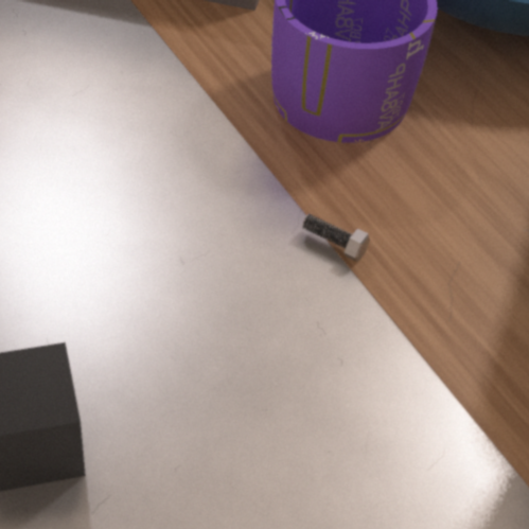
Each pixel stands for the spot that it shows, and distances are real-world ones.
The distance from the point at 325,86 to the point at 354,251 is 65 mm.
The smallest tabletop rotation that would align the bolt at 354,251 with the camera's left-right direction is 31°.
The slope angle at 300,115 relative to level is 83°.
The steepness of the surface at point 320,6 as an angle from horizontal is 88°.
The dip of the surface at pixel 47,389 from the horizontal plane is 0°.
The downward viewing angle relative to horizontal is 48°.
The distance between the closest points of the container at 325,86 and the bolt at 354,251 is 45 mm.
